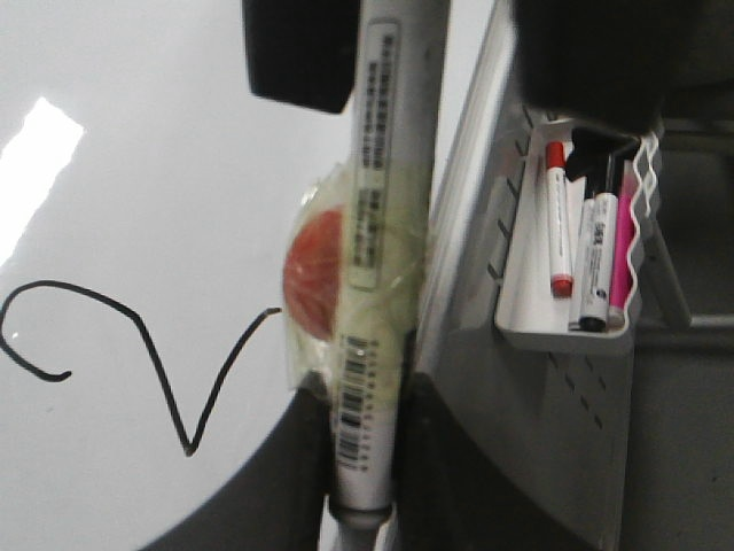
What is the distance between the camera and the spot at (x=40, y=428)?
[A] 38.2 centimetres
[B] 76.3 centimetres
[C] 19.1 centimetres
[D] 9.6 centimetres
C
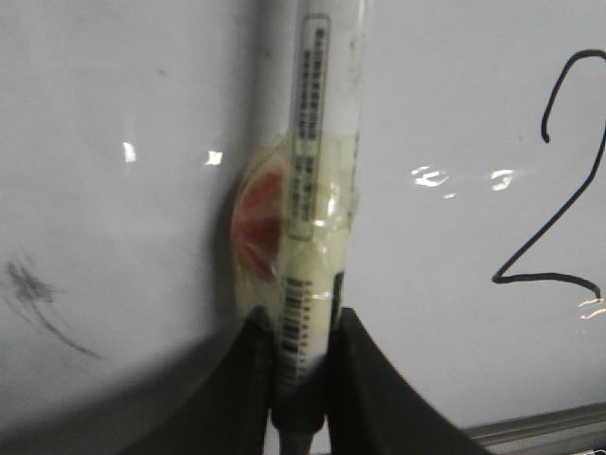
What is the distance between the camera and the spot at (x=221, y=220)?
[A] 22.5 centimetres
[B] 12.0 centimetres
B
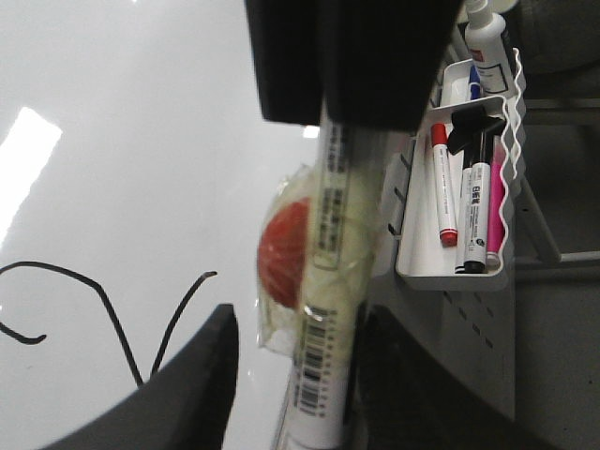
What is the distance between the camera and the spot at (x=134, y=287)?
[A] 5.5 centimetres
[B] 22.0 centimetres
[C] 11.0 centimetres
B
